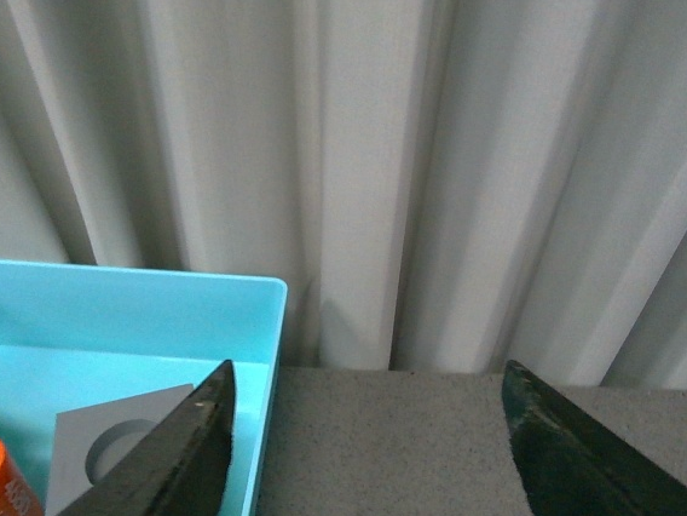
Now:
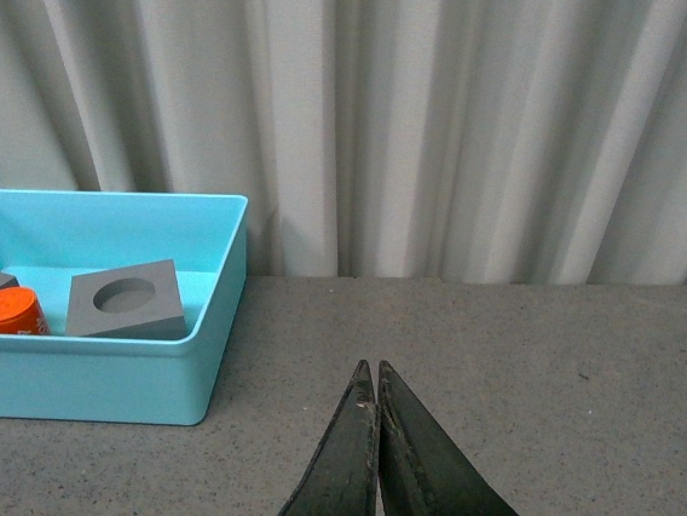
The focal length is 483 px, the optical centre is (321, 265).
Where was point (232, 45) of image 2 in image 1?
[278, 91]
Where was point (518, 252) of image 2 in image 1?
[615, 350]
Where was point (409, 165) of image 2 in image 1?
[498, 251]
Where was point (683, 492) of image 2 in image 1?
out of view
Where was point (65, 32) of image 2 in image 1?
[49, 72]
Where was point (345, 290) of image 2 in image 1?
[402, 393]
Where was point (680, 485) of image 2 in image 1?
out of view
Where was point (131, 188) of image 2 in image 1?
[135, 256]
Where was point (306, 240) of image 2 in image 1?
[355, 329]
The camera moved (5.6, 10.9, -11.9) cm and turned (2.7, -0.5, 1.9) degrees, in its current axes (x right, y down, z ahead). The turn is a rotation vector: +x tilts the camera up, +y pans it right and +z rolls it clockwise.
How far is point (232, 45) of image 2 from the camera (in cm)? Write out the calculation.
In image 1: (278, 91)
Lens distortion: small
Corrected for the turn = (278, 91) rotated by (-2.7, 0.5, -1.9) degrees = (278, 118)
Parallax in y = 118 − 45 = 73 px
Pixels from centre = 118 − 265 = -147 px
Depth = (focal length × move down − pixels from centre × move ahead) / parallax = (483 × 10.9 − (-147) × (-11.9)) / 73 = (5264.7 − 1749.3) / 73 = 3515.4 / 73 = 48.2 cm
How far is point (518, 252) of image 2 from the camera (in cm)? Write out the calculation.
In image 1: (615, 350)
Lens distortion: small
Corrected for the turn = (615, 350) rotated by (-2.7, 0.5, -1.9) degrees = (627, 364)
Parallax in y = 364 − 252 = 112 px
Pixels from centre = 364 − 265 = 99 px
Depth = (focal length × move down − pixels from centre × move ahead) / parallax = (483 × 10.9 − 99 × (-11.9)) / 112 = (5264.7 − (-1178.1)) / 112 = 6442.8 / 112 = 57.5 cm
